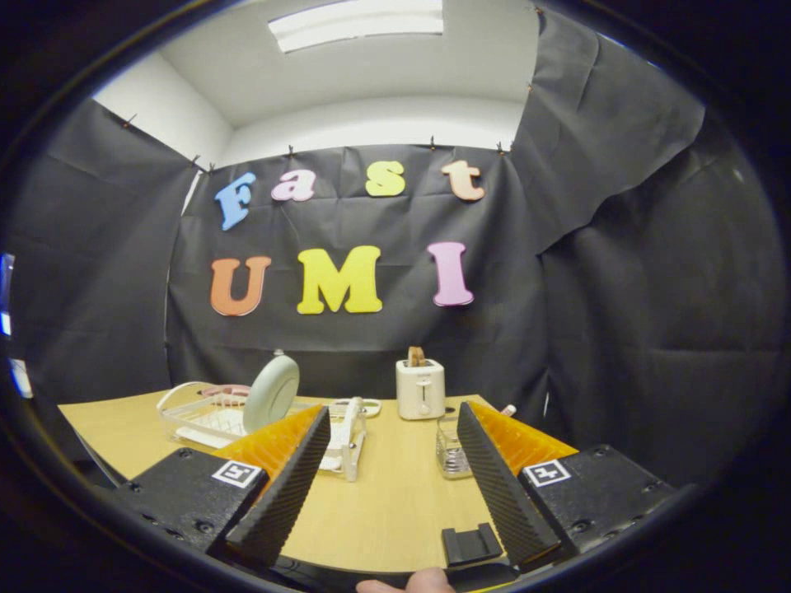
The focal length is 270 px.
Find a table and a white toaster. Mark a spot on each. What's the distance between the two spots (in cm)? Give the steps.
Table: at (390, 494), depth: about 27.3 cm
White toaster: at (420, 388), depth: about 63.9 cm
Gap across the image: about 9.0 cm
Depth gap = 63.9 - 27.3 = 36.6 cm
Straight-line distance = sqrt(gap across the image^2 + depth gap^2) = sqrt(9.0^2 + 36.6^2) = 37.7 cm
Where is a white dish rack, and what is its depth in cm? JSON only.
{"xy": [208, 421], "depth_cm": 43.1}
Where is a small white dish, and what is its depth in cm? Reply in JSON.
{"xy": [372, 408], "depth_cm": 71.5}
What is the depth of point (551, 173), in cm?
80.7
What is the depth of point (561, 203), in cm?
79.6
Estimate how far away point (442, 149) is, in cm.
122.0
